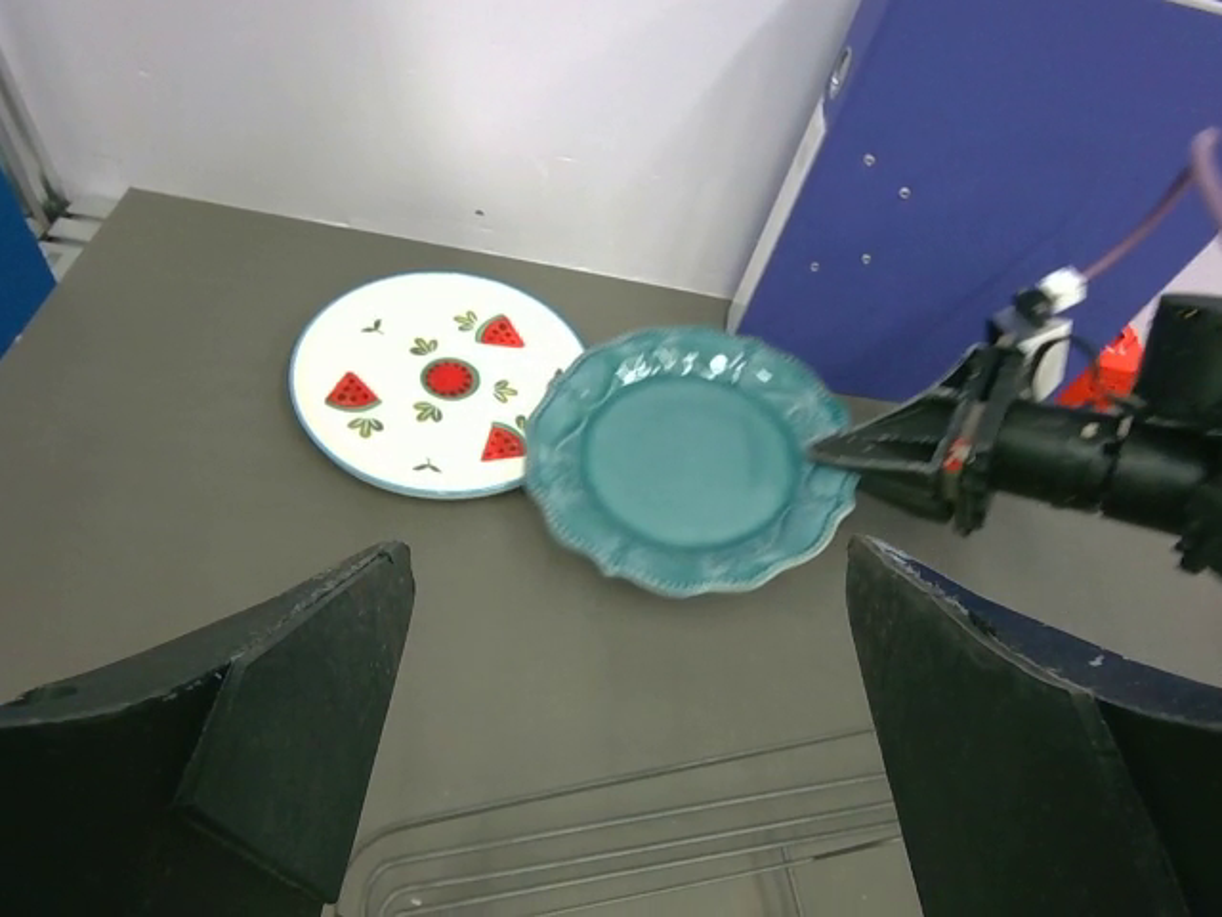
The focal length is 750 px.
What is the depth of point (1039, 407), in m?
0.408
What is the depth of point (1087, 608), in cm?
53.8
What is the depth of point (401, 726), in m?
0.393
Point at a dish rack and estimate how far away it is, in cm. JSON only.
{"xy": [728, 830], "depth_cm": 39.5}
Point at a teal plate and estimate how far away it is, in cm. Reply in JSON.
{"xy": [669, 469], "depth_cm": 47.1}
